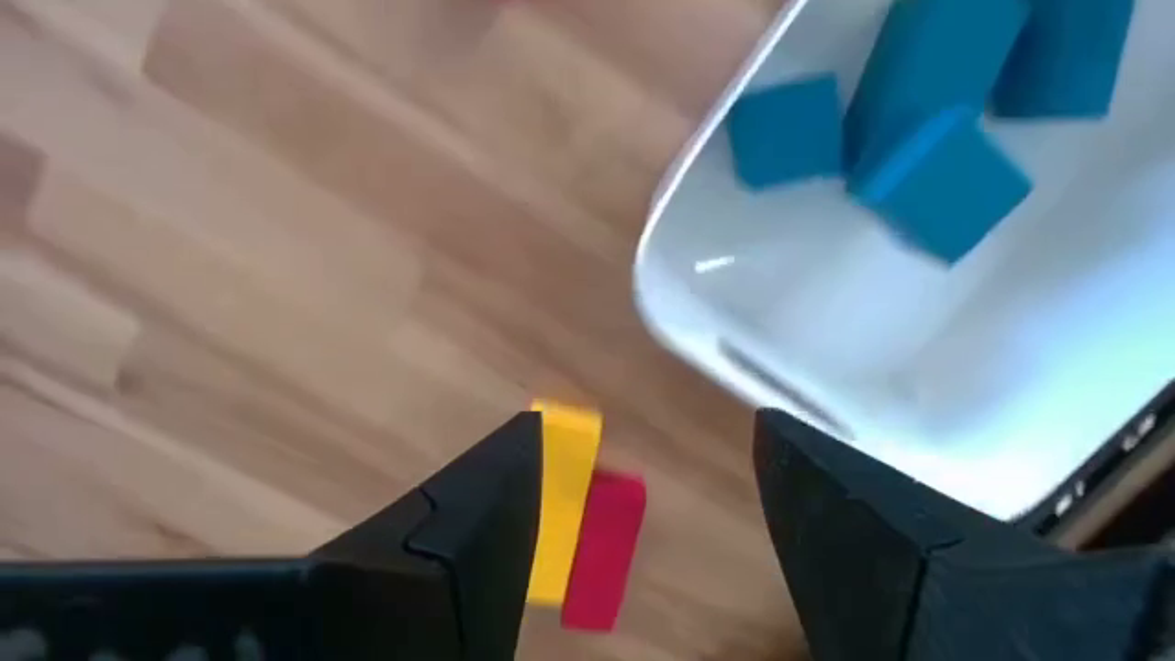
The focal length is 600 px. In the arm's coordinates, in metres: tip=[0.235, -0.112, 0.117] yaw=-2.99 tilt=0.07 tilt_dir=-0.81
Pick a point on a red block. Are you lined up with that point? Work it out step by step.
Red block: at (614, 511)
Going straight down, the gripper lands at: (640, 282)
Offset right in the image: about -0.009 m
Offset up in the image: about -0.097 m
Image right, in the arm's axes = (cos(yaw), sin(yaw)) = (cos(-2.99), sin(-2.99)) = (-0.989, -0.151)
Image up, in the arm's axes = (-sin(yaw), cos(yaw)) = (0.151, -0.989)
Move = offset right * image right + offset up * image up = -0.009 * (-0.989, -0.151) + (-0.097) * (0.151, -0.989) = (-0.006, 0.097) m
New position = tip + move = (0.235, -0.112) + (-0.006, 0.097) = (0.229, -0.015) m
Length of the move = sqrt((-0.006)^2 + 0.097^2) = 0.097 m
Lined up (within 0.02 m)? 0.097 >= 0.02, so no
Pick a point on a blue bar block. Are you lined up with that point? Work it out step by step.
Blue bar block: at (784, 118)
Going straight down, the gripper lands at: (640, 282)
Offset right in the image: about 0.043 m
Offset up in the image: about 0.059 m
Image right, in the arm's axes = (cos(yaw), sin(yaw)) = (cos(-2.99), sin(-2.99)) = (-0.989, -0.151)
Image up, in the arm's axes = (-sin(yaw), cos(yaw)) = (0.151, -0.989)
Move = offset right * image right + offset up * image up = 0.043 * (-0.989, -0.151) + 0.059 * (0.151, -0.989) = (-0.034, -0.065) m
New position = tip + move = (0.235, -0.112) + (-0.034, -0.065) = (0.201, -0.177) m
Length of the move = sqrt((-0.034)^2 + (-0.065)^2) = 0.073 m
Lined up (within 0.02 m)? 0.073 >= 0.02, so no
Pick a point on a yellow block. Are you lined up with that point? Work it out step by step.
Yellow block: at (573, 425)
Going straight down, the gripper lands at: (640, 282)
Offset right in the image: about -0.026 m
Offset up in the image: about -0.057 m
Image right, in the arm's axes = (cos(yaw), sin(yaw)) = (cos(-2.99), sin(-2.99)) = (-0.989, -0.151)
Image up, in the arm's axes = (-sin(yaw), cos(yaw)) = (0.151, -0.989)
Move = offset right * image right + offset up * image up = -0.026 * (-0.989, -0.151) + (-0.057) * (0.151, -0.989) = (0.017, 0.060) m
New position = tip + move = (0.235, -0.112) + (0.017, 0.060) = (0.252, -0.052) m
Length of the move = sqrt(0.017^2 + 0.060^2) = 0.062 m
Lined up (within 0.02 m)? 0.062 >= 0.02, so no
